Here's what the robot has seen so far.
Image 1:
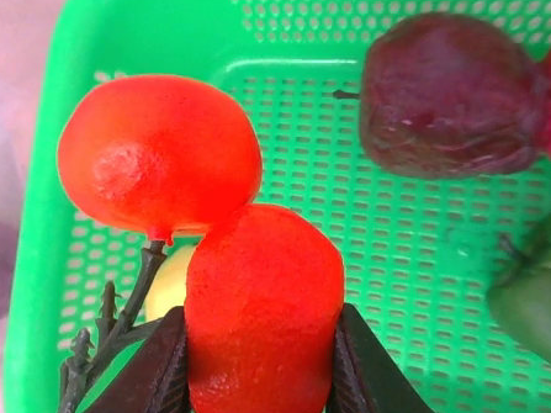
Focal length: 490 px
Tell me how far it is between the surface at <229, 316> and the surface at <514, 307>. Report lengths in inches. 6.4
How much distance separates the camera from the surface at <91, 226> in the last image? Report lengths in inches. 8.8
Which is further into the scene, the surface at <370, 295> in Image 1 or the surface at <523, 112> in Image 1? surface at <370, 295> in Image 1
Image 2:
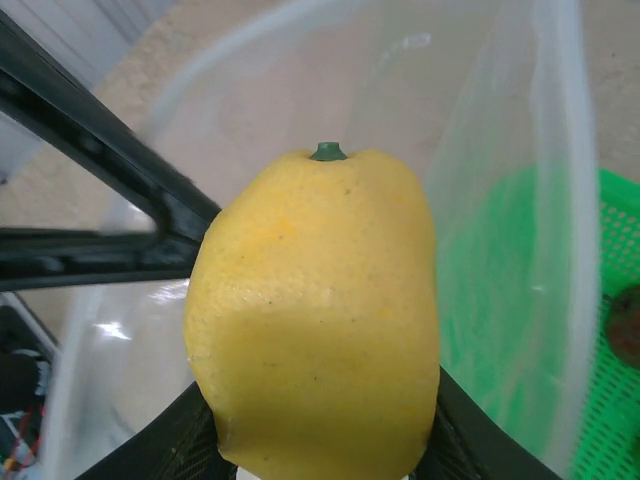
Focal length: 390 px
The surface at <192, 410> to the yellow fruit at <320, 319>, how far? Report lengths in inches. 1.2
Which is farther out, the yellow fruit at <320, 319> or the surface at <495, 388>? surface at <495, 388>
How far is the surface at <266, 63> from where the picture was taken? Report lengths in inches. 20.0
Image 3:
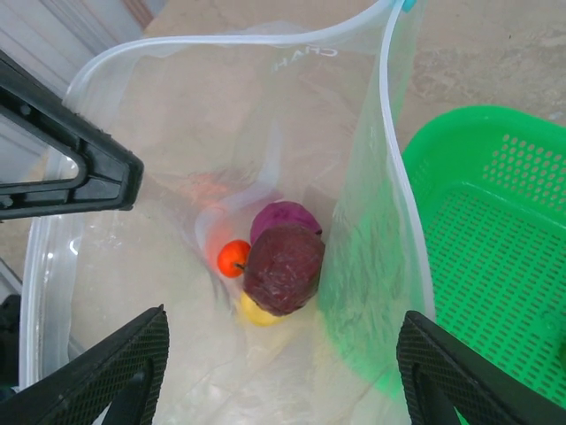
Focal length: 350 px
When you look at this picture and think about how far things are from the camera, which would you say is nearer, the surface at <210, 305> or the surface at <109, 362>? surface at <109, 362>
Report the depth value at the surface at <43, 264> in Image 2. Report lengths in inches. 3.1
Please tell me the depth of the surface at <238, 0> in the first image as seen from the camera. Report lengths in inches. 9.1
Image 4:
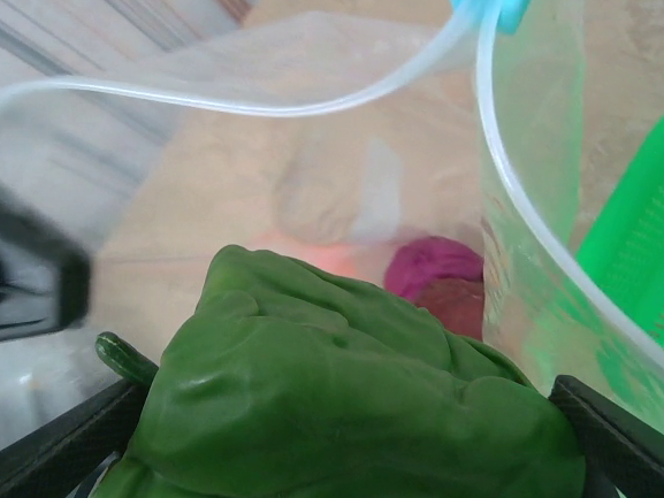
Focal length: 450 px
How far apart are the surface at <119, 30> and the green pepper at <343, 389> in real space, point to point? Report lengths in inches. 25.9
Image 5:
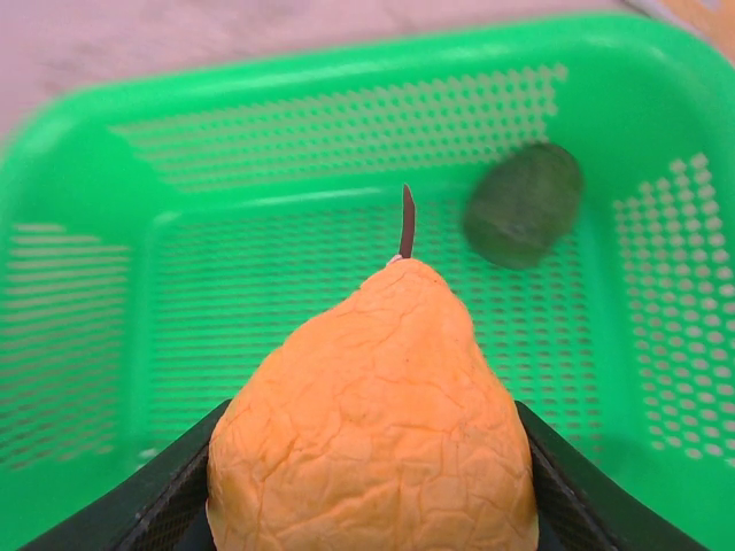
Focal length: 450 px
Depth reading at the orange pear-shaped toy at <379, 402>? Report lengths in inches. 3.0
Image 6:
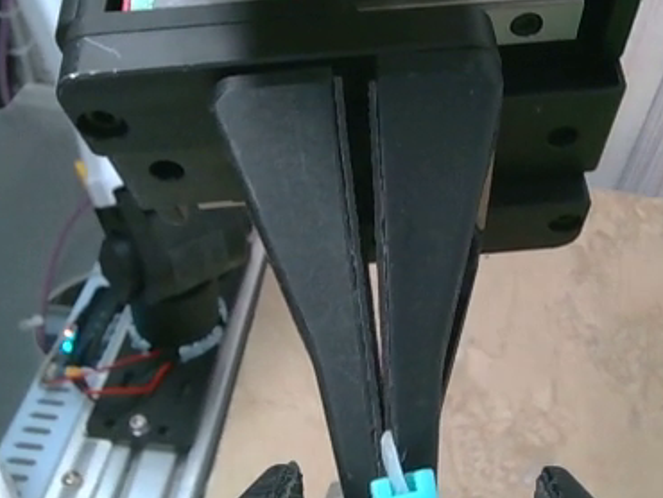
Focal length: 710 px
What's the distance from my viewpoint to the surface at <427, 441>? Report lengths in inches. 4.0
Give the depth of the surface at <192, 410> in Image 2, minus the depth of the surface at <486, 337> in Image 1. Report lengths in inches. -7.0
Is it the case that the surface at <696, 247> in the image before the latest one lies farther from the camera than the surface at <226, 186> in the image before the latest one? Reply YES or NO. NO
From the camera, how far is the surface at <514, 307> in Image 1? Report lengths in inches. 8.1
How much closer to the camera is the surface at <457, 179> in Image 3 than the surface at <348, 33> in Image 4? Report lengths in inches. 5.6
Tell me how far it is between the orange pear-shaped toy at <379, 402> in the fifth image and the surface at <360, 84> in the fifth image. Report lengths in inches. 7.5
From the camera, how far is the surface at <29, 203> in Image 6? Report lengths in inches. 25.4
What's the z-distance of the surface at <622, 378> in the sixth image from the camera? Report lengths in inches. 20.9
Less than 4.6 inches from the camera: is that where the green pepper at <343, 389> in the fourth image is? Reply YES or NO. YES
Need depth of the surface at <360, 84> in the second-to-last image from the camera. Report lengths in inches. 8.9
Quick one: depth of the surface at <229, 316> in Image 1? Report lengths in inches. 3.3
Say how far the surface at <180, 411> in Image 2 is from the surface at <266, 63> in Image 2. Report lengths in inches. 20.0
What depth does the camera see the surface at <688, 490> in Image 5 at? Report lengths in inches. 8.2
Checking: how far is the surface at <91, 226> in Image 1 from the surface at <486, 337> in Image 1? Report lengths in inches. 7.8
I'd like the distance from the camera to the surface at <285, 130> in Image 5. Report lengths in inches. 10.0
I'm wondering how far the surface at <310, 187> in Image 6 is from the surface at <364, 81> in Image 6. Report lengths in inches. 0.8
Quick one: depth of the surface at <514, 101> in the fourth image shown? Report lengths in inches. 15.3
